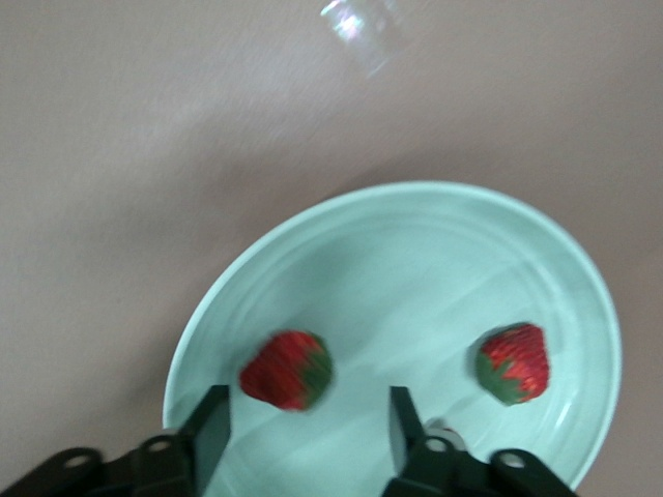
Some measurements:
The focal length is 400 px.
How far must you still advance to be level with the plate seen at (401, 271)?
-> 1.7 centimeters
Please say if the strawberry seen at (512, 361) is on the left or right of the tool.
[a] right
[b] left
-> [a]
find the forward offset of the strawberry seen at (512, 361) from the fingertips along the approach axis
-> 1.0 centimeters
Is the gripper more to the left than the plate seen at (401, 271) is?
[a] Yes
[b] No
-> [a]
